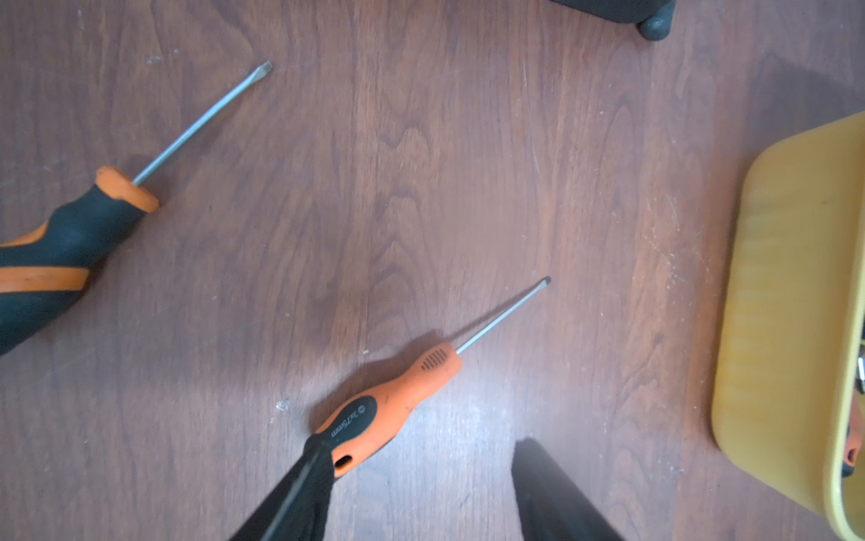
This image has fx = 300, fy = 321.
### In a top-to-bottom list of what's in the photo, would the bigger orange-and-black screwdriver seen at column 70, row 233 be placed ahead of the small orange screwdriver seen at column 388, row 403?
yes

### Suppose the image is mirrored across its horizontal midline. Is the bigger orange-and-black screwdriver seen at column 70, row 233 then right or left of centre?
left

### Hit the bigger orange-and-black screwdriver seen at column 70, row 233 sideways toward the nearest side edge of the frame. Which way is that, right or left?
left

